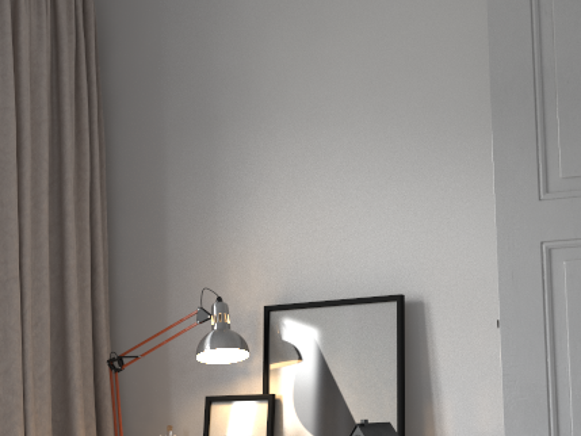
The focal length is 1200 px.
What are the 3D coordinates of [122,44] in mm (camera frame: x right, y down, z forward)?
(-599, -616, 4338)

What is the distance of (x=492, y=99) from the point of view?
3.37 metres

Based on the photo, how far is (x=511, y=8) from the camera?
11.1ft

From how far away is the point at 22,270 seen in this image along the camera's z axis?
3.85 m

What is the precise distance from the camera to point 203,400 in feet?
13.0

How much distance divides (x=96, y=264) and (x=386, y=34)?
4.14ft

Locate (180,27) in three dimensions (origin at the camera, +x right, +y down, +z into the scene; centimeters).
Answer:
(-38, -65, 420)

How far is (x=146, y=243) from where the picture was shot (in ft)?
13.7

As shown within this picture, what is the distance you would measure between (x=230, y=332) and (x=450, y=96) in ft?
3.17

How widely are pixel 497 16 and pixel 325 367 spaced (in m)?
1.14

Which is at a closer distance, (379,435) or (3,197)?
(379,435)

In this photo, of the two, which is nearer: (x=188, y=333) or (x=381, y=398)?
(x=381, y=398)

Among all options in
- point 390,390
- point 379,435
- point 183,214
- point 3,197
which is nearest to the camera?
point 379,435

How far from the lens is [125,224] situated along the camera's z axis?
13.9 ft

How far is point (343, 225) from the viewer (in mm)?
3756

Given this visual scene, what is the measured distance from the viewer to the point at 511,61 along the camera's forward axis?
3360 mm

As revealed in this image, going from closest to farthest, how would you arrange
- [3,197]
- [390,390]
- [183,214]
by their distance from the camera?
[390,390]
[3,197]
[183,214]

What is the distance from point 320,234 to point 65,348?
3.06 ft

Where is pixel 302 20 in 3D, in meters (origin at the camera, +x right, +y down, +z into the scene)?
(0.04, -0.63, 3.93)

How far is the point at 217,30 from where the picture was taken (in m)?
4.12

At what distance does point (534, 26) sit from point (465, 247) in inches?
25.6

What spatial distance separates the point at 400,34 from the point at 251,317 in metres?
1.01

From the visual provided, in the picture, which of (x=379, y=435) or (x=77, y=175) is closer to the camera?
(x=379, y=435)
